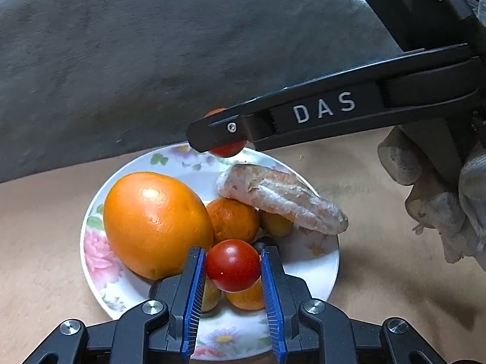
For the peeled citrus segment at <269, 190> to get to the orange at <155, 218>, it must be dragged across the image to the left.
Toward the peeled citrus segment, the plate at <229, 331> must move in the image in this vertical direction: up.
In this picture, the orange at <155, 218> is positioned, with respect to the plate at <229, 331>, to the left.
In this shot, the vertical image direction of the orange at <155, 218> with respect to the plate at <229, 331> is up.
